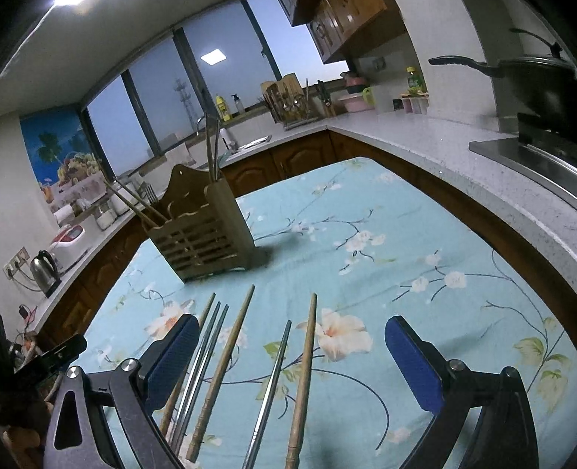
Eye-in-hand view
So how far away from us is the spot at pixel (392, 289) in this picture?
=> From the lens, the spot at pixel (392, 289) is about 218 mm away.
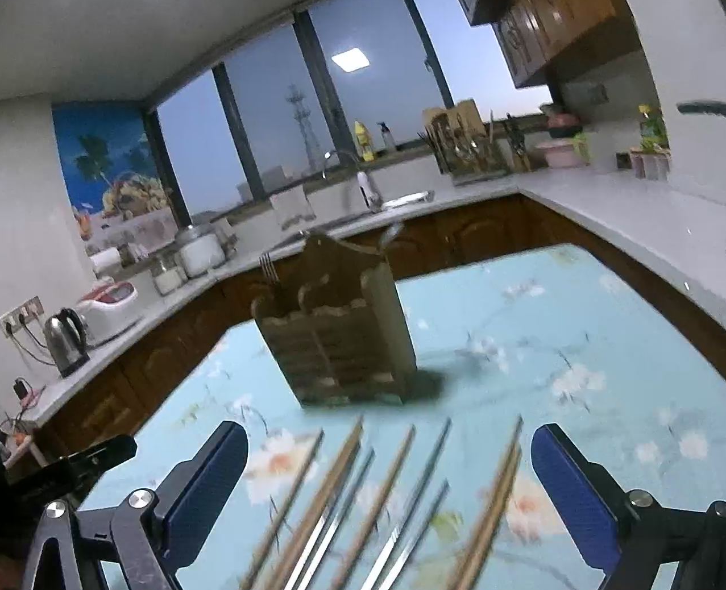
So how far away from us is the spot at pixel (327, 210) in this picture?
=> From the lens, the spot at pixel (327, 210) is about 1982 mm away.
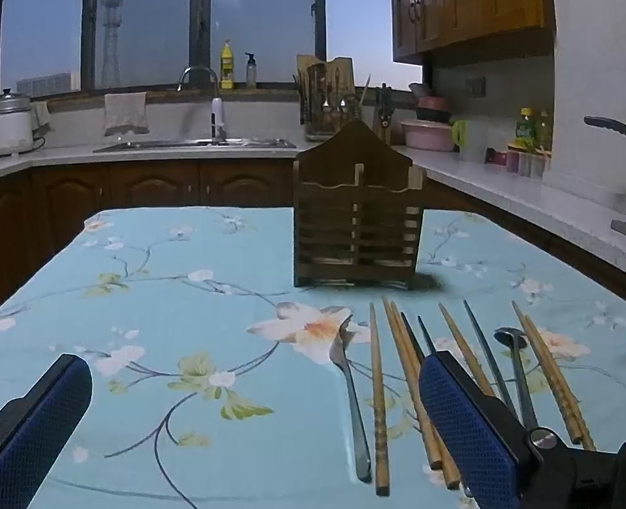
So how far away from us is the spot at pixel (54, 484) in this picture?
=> From the lens, the spot at pixel (54, 484) is about 160 mm away.
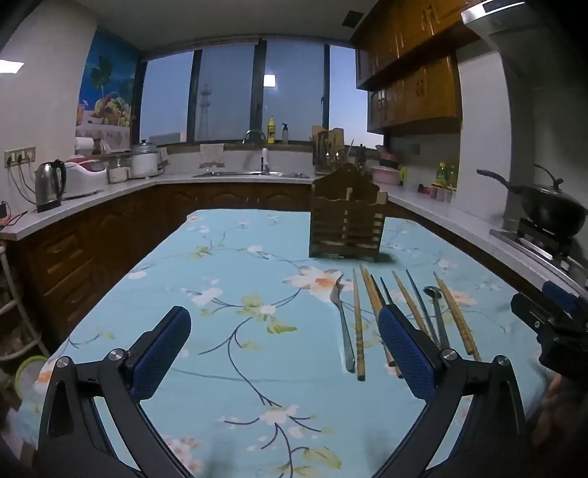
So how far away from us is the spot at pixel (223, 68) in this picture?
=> From the lens, the spot at pixel (223, 68) is about 1730 mm away.
